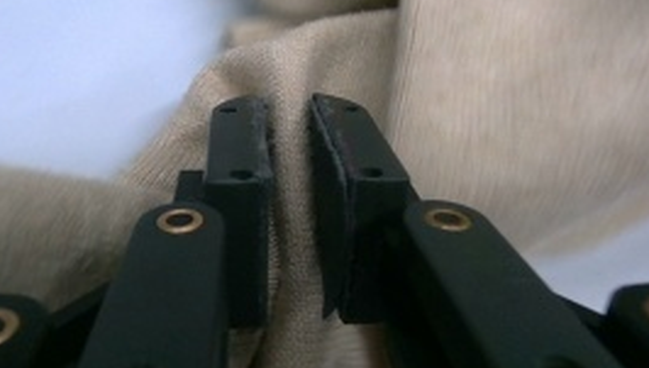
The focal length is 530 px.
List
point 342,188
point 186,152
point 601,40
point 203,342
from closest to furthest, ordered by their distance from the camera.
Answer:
point 203,342
point 342,188
point 186,152
point 601,40

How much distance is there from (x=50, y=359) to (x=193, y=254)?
0.070 ft

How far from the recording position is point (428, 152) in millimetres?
126

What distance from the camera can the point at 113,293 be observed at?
61mm

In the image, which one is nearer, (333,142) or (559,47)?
(333,142)

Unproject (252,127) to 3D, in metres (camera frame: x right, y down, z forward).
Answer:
(-0.014, -0.011, 0.103)

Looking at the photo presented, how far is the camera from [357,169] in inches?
3.52

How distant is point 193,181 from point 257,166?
14mm

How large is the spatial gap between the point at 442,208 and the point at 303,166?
0.122 ft

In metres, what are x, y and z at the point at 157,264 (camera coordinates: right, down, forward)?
(-0.022, 0.010, 0.066)

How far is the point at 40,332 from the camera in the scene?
0.190 feet

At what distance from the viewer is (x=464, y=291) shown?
0.218ft

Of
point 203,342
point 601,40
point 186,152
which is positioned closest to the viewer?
point 203,342

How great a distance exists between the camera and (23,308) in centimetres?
6.1

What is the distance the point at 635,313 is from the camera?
6.8 centimetres

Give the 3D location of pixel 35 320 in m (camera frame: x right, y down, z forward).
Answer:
(-0.034, 0.016, 0.059)

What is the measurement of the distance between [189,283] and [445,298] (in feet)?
0.103

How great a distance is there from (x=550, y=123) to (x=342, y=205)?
0.070 meters

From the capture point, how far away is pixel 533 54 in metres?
0.139

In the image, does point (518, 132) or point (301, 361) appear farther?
point (518, 132)

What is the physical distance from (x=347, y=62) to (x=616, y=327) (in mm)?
96

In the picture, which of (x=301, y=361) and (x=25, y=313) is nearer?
(x=25, y=313)

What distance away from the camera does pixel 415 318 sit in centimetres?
7.9
